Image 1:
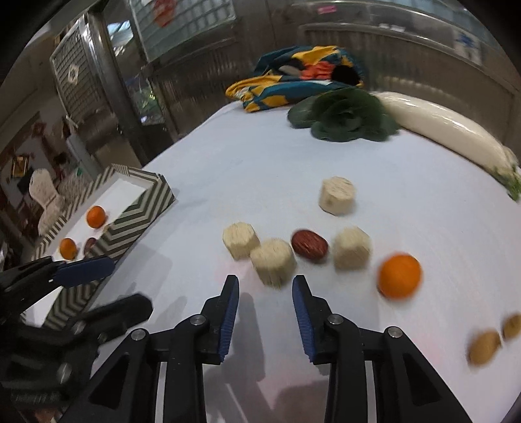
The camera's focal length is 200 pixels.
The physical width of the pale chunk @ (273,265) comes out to 2.8 cm.
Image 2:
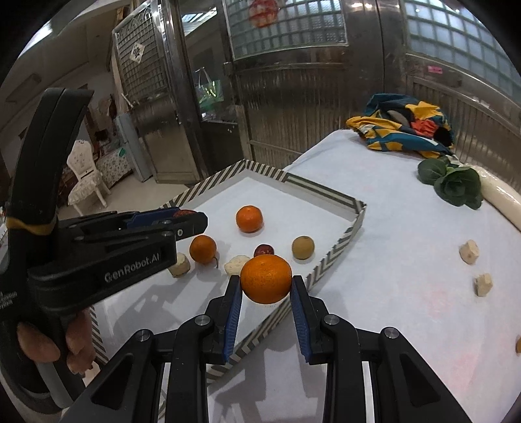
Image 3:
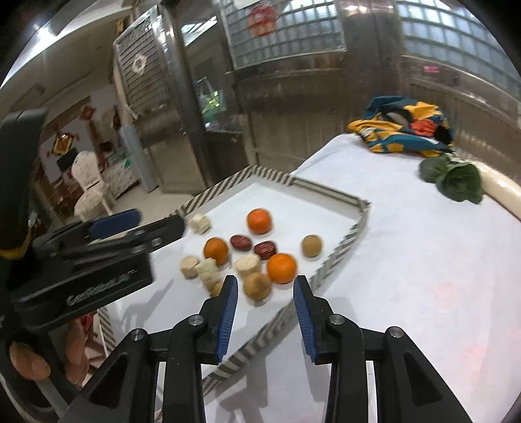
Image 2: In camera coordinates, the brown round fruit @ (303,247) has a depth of 20.5 cm.
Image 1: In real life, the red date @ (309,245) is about 2.9 cm long.
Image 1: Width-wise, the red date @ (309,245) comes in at 2.0 cm.
